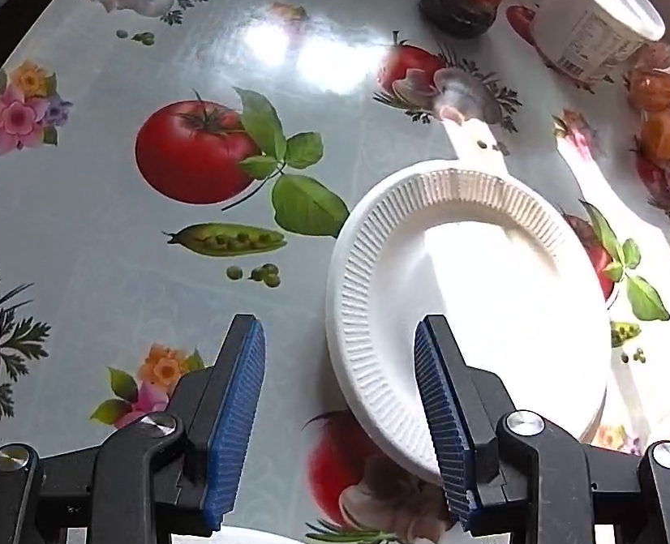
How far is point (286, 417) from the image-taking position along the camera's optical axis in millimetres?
218

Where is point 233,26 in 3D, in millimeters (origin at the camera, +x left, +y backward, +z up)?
(69, -300, 163)

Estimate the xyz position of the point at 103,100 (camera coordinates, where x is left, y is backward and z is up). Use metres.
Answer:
(0.133, -0.250, 0.095)

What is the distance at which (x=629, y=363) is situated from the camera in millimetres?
285

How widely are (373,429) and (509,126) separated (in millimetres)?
241

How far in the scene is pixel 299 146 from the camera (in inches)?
10.86

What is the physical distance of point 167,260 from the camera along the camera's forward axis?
22.9 centimetres

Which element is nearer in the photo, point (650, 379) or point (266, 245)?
point (266, 245)

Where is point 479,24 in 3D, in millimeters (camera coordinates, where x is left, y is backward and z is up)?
(-119, -355, 197)

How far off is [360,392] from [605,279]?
7.95 inches

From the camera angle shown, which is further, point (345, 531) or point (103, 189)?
point (103, 189)

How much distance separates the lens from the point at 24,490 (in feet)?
0.210

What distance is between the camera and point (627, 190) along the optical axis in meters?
0.354

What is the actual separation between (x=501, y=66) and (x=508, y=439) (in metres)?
0.366

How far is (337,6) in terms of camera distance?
338mm

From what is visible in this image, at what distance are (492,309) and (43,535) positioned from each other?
24.2 centimetres

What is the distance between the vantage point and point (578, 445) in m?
0.073

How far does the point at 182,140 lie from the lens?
255 mm

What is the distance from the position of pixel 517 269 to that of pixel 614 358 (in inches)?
3.75

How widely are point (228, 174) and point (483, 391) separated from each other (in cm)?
20.0

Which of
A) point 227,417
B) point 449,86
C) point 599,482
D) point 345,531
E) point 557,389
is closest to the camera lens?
point 599,482

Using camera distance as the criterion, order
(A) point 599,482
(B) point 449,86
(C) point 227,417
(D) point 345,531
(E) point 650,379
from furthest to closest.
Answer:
(B) point 449,86 > (E) point 650,379 > (D) point 345,531 > (C) point 227,417 > (A) point 599,482
